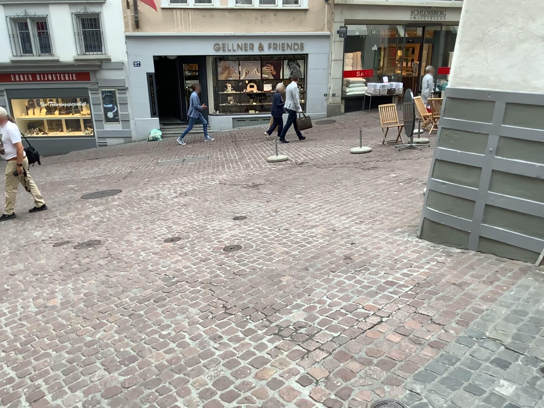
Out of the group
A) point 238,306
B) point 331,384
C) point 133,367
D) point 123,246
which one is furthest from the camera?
point 123,246

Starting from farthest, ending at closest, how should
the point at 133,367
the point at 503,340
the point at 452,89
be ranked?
the point at 452,89, the point at 133,367, the point at 503,340

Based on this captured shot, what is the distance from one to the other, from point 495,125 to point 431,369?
85.0 inches

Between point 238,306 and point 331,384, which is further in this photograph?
point 238,306

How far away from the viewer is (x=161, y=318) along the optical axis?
10.6ft

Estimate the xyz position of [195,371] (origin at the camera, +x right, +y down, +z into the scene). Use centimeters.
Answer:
(-41, 95, 255)

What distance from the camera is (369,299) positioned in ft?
10.2

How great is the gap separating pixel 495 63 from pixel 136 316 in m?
3.36

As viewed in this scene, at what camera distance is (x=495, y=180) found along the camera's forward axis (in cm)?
362

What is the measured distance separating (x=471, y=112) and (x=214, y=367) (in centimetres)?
285

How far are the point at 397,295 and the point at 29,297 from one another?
3074mm

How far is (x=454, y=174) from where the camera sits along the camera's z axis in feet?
12.8

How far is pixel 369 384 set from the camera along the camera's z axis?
226 centimetres

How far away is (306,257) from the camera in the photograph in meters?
4.06

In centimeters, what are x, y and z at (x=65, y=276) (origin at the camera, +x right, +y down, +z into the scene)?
(-193, 69, 431)

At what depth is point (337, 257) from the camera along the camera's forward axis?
3.97 metres

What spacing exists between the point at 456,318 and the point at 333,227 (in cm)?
216

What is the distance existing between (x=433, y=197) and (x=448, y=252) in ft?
1.91

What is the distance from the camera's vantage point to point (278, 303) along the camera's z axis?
127 inches

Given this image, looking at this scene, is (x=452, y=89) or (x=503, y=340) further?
(x=452, y=89)

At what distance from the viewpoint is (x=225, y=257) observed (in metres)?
4.30

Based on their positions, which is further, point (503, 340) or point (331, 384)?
point (503, 340)

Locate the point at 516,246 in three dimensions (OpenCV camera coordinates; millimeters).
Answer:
(1953, 332, 3539)
